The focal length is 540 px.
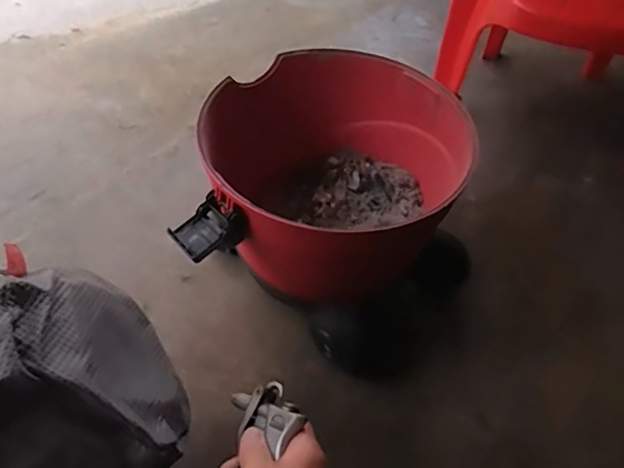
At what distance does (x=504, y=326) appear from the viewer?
811 millimetres

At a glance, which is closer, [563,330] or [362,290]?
[362,290]

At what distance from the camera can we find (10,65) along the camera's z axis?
1.652m

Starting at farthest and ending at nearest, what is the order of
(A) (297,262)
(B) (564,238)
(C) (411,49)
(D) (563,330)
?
(C) (411,49)
(B) (564,238)
(D) (563,330)
(A) (297,262)

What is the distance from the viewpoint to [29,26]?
6.705 ft

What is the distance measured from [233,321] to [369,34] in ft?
3.262

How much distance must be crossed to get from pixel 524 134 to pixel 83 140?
94.8 cm

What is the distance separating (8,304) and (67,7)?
2.148 metres

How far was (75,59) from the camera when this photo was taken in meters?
1.571

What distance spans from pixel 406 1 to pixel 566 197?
2.801 ft

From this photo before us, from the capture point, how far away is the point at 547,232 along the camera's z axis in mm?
1008

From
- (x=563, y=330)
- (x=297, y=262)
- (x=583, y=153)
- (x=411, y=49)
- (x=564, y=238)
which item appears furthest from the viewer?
(x=411, y=49)

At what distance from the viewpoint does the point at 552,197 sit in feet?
3.478

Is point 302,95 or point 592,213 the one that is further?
point 592,213

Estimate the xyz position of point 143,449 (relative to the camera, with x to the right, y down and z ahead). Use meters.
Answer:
(-0.125, 0.159, 0.402)

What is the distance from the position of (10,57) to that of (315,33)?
3.217 ft

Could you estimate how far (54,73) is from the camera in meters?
1.510

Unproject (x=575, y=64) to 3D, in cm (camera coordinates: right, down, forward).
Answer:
(67.1, -43.2, 138.6)

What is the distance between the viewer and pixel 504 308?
2.746 ft

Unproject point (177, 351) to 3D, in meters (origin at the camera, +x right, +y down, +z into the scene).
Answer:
(-0.190, 0.166, 0.772)

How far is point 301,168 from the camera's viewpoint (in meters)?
0.895

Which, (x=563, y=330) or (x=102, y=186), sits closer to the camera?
(x=563, y=330)

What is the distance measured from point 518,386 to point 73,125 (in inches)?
41.68
